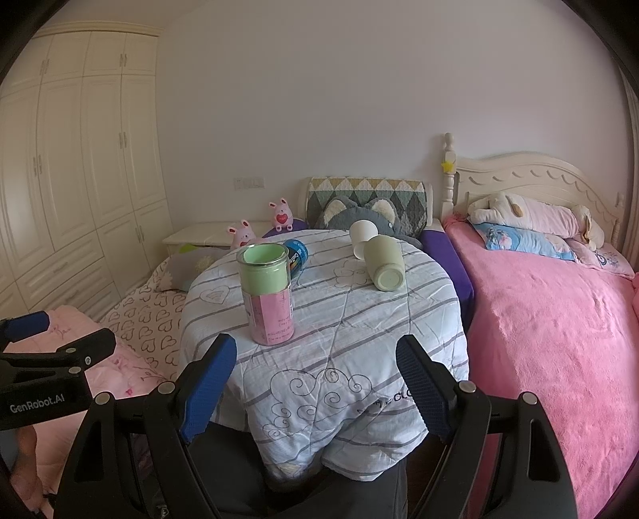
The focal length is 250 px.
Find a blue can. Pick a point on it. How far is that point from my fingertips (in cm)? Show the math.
Where the fingertips would meet: pixel (316, 341), depth ≈ 12.9 cm
Blue can: pixel (296, 255), depth ≈ 49.3 cm
Ahead = object depth − fingertip depth = 49.3 − 12.9 = 36.4 cm
Right of the fingertips ≈ -3.6 cm
Down from the fingertips ≈ -7.3 cm
Straight-line distance = √(ahead² + right² + down²) = √(36.4² + (-3.6)² + (-7.3)²) = 37.3 cm
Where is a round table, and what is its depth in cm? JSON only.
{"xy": [359, 319], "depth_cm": 37.0}
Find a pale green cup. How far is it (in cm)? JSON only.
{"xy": [385, 268], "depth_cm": 41.5}
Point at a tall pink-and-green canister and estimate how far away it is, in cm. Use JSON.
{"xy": [268, 294], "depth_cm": 30.0}
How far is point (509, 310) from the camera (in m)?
0.559
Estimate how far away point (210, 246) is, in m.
1.464
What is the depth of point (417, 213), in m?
1.173
